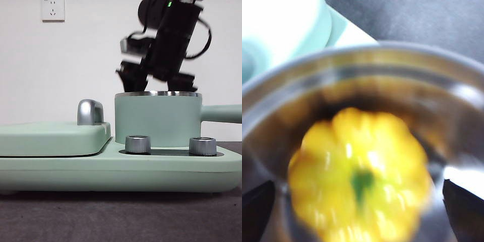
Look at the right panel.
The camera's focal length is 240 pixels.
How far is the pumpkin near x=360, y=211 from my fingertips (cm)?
Distance is 1.2 cm.
